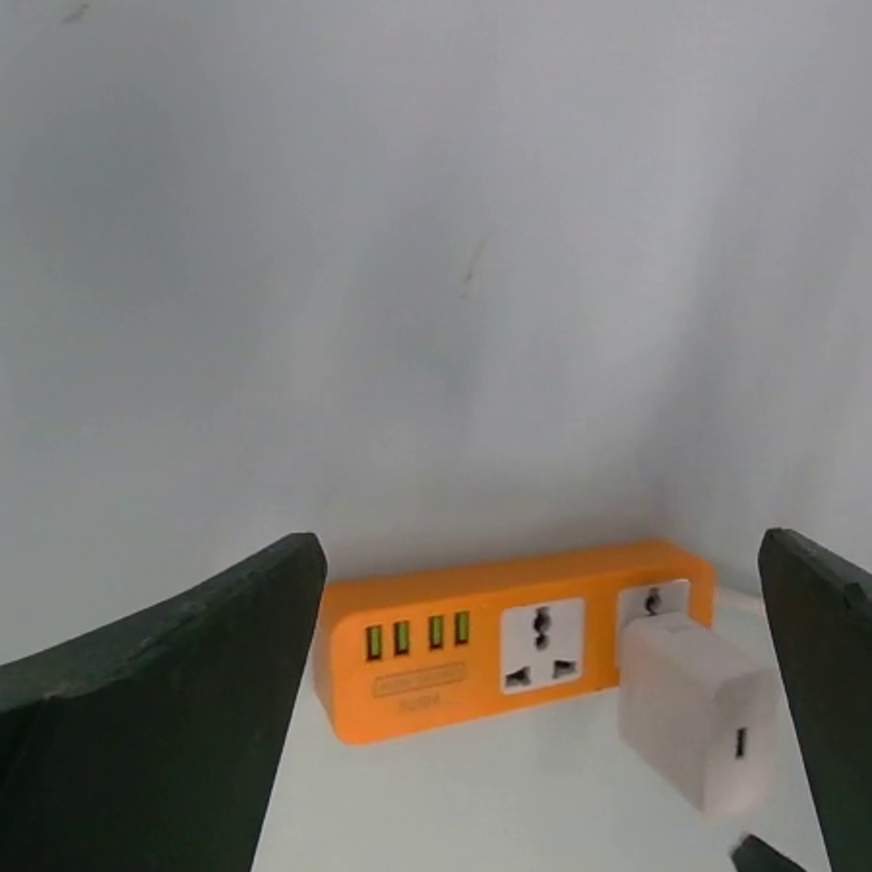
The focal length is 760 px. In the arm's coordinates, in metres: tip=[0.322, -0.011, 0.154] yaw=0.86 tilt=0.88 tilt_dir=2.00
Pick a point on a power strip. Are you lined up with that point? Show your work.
Power strip: at (435, 648)
Going straight down, the gripper lands at: (365, 460)
Error right in the picture ≈ 0.015 m
Error up in the picture ≈ -0.064 m
Picture right, in the arm's axes = (cos(yaw), sin(yaw)) = (cos(0.86), sin(0.86)) = (0.652, 0.758)
Picture up, in the arm's axes = (-sin(yaw), cos(yaw)) = (-0.758, 0.652)
Move = error right * picture right + error up * picture up = 0.015 * (0.652, 0.758) + (-0.064) * (-0.758, 0.652) = (0.058, -0.030) m
New position = tip + move = (0.322, -0.011) + (0.058, -0.030) = (0.380, -0.041) m
Distance to move = sqrt(0.058^2 + (-0.030)^2) = 0.065 m
Lined up (within 0.02 m)? 0.065 >= 0.02, so no
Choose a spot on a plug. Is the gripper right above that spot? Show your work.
Plug: at (698, 706)
Going straight down, the gripper lands at: (365, 460)
Error right in the picture ≈ 0.094 m
Error up in the picture ≈ -0.084 m
Picture right, in the arm's axes = (cos(yaw), sin(yaw)) = (cos(0.86), sin(0.86)) = (0.652, 0.758)
Picture up, in the arm's axes = (-sin(yaw), cos(yaw)) = (-0.758, 0.652)
Move = error right * picture right + error up * picture up = 0.094 * (0.652, 0.758) + (-0.084) * (-0.758, 0.652) = (0.125, 0.016) m
New position = tip + move = (0.322, -0.011) + (0.125, 0.016) = (0.447, 0.005) m
Distance to move = sqrt(0.125^2 + 0.016^2) = 0.126 m
Lined up (within 0.02 m)? 0.126 >= 0.02, so no
